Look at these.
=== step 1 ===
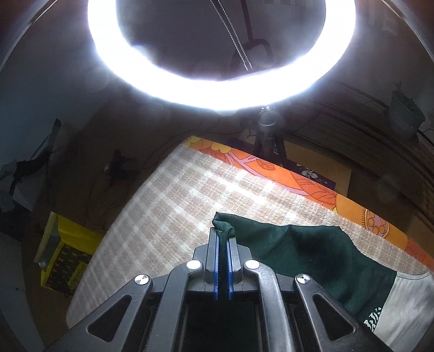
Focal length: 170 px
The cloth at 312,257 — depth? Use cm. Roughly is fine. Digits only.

14

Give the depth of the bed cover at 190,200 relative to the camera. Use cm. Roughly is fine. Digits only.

27

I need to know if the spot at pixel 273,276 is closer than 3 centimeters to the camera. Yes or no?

No.

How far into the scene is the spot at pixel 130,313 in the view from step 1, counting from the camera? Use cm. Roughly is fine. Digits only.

4

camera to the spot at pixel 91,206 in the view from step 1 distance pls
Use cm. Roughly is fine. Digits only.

75

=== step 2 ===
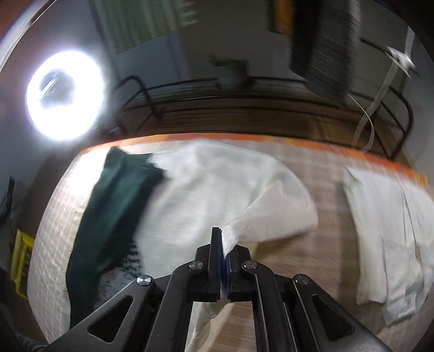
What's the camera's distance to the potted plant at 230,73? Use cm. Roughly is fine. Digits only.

53

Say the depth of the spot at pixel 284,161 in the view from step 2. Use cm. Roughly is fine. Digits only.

25

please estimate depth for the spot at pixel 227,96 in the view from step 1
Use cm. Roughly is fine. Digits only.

18

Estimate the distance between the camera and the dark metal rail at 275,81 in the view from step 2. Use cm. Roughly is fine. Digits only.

62

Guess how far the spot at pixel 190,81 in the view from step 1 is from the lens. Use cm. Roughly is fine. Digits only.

15

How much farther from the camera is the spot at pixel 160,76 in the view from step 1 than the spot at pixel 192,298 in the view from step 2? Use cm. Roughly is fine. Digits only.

8

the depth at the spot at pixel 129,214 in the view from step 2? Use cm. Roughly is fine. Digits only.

24

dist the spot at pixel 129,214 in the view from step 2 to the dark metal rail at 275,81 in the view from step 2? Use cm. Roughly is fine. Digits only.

77

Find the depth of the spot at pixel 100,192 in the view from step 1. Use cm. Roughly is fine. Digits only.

79

